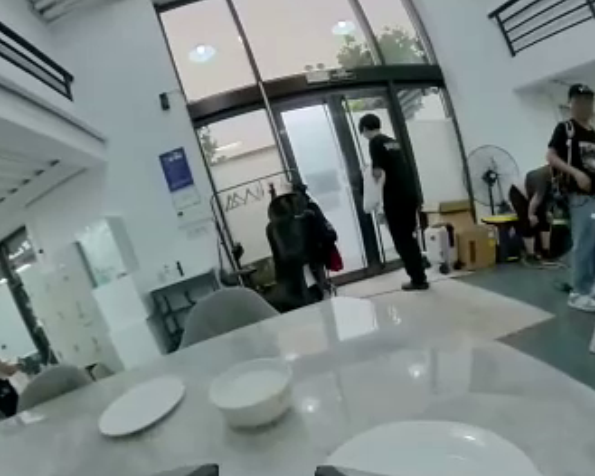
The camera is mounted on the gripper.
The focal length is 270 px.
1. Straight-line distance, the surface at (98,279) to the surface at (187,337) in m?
Close to 2.36 m.
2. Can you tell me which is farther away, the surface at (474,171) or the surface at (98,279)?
Farther: the surface at (474,171)
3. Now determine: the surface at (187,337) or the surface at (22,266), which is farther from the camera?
The surface at (22,266), it's more distant.
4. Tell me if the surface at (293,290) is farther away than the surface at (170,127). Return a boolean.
False
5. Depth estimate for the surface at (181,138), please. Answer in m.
The depth is 2.98 m.
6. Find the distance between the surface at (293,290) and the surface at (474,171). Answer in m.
Looks like 3.39 m.
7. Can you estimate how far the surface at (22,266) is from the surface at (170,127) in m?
Around 2.73 m, point to point.
